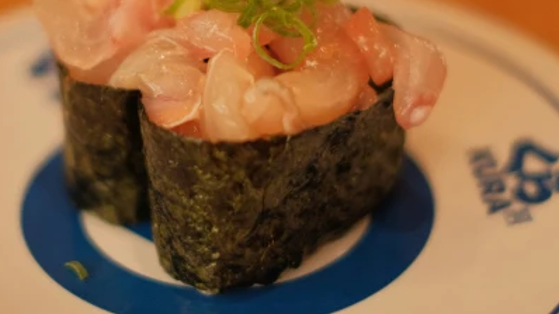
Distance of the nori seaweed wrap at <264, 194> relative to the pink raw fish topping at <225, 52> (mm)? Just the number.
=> 21
